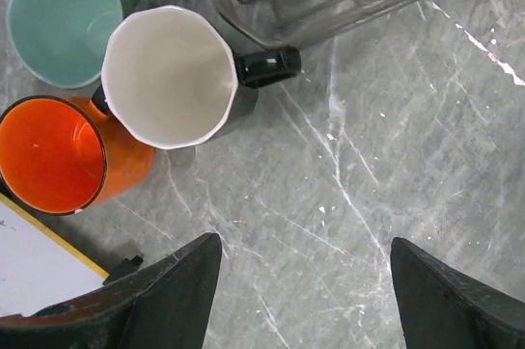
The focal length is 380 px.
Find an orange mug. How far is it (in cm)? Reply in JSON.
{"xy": [69, 157], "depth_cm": 33.4}
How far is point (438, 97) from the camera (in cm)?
32.0
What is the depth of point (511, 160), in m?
0.33
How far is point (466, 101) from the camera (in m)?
0.32
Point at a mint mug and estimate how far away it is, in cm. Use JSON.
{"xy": [68, 6], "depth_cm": 30.0}
